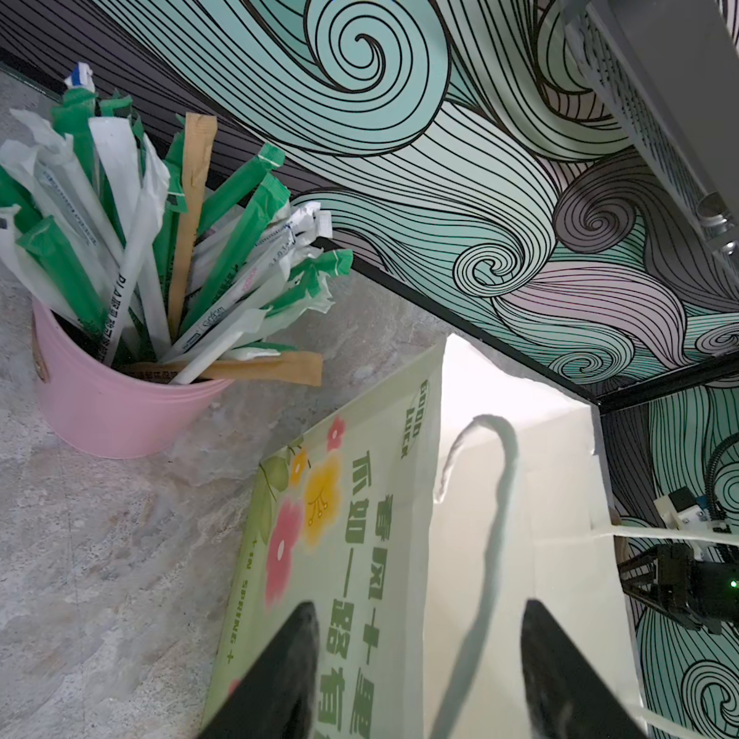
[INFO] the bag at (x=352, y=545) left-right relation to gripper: left
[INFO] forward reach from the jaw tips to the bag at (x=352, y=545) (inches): 3.3
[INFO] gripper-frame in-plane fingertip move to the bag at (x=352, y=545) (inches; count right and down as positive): [-1.3, 2.8]
